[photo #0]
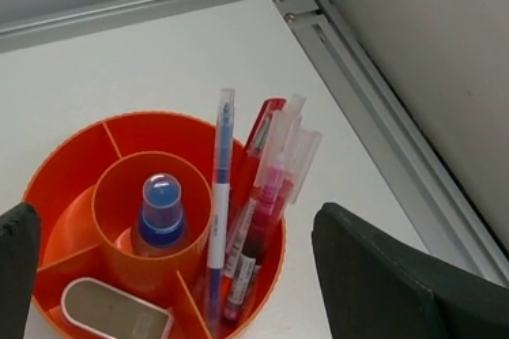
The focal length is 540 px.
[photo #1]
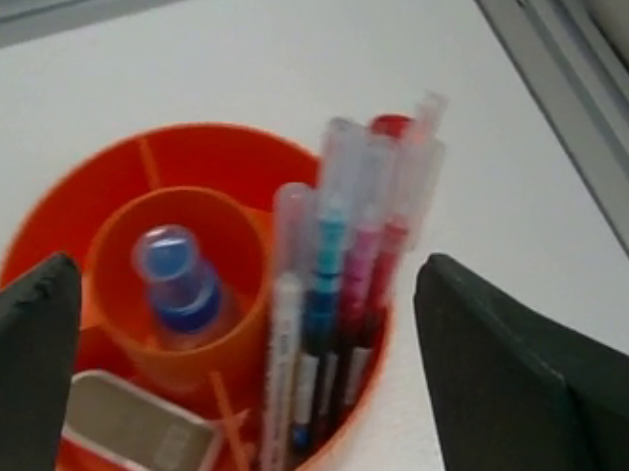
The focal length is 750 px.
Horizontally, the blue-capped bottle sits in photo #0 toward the left.
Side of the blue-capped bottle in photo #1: left.
